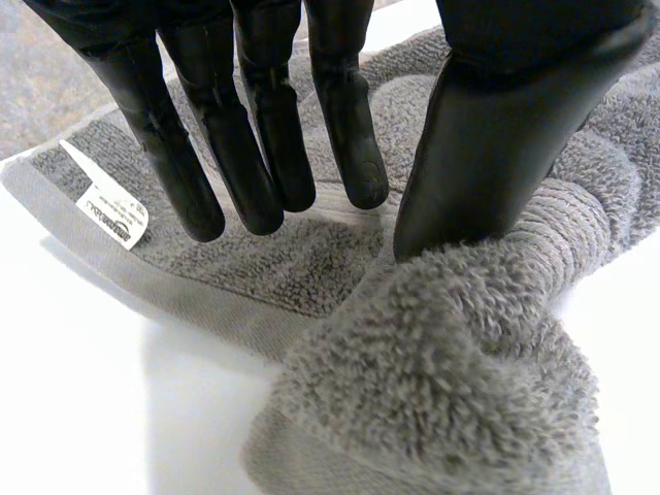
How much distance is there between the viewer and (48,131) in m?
0.540

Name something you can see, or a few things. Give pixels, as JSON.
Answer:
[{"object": "white label", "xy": [107, 206]}, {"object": "flat grey towel", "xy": [442, 383]}]

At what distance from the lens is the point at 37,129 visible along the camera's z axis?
53.2cm

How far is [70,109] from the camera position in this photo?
544 mm

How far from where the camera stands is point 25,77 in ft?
1.660

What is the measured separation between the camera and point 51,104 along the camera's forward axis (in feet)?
1.738

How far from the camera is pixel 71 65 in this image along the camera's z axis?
1.728 feet

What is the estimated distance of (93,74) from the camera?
544 mm

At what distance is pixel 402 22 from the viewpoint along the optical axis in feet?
2.099
